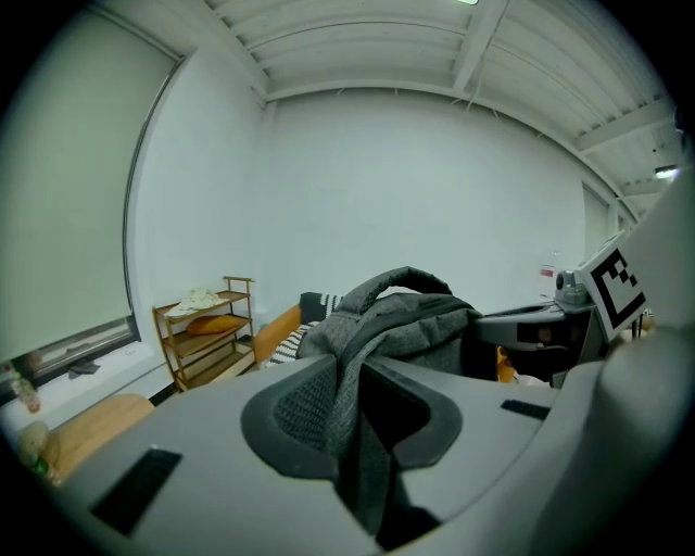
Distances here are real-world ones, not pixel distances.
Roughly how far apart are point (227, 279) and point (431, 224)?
2.126 m

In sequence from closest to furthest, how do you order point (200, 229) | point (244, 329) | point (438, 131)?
1. point (200, 229)
2. point (438, 131)
3. point (244, 329)

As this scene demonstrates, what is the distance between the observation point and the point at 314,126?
58.95 inches

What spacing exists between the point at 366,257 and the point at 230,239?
142.8 cm

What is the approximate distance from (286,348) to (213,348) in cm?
92.8

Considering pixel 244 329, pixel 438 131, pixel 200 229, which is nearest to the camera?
pixel 200 229

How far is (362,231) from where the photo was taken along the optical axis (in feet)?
5.134

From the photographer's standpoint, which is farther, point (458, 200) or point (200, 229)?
point (458, 200)

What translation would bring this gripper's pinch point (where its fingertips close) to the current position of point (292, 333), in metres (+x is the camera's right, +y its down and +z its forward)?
(-0.499, 0.452, 1.237)

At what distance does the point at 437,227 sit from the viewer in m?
1.454

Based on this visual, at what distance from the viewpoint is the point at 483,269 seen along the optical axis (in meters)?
1.406

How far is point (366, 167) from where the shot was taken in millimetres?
1489

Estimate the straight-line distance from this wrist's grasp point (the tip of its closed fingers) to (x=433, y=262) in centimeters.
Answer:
160.8

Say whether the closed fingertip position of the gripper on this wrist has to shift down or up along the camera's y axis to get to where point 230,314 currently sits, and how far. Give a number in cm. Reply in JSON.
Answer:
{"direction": "down", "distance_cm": 34.5}

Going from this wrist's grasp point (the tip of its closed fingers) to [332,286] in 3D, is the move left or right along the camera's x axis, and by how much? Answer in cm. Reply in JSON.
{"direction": "left", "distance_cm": 17.3}

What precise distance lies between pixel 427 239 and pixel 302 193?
1.354 m

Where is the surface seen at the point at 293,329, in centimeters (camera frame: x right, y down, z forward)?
(-50.7, 49.2, 142.6)

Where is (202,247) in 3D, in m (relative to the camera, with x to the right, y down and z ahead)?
(-1.302, -0.258, 1.170)

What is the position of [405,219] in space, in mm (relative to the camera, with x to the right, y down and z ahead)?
(542, -541, 1494)

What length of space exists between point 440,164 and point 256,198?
2044mm

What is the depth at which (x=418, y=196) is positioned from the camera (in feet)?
4.766

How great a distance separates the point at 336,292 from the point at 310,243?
22.41 inches

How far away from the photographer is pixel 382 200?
150.5 centimetres

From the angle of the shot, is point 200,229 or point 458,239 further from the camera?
point 458,239

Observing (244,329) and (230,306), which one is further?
(244,329)

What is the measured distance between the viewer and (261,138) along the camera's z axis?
5.067 feet

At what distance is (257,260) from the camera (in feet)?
5.719
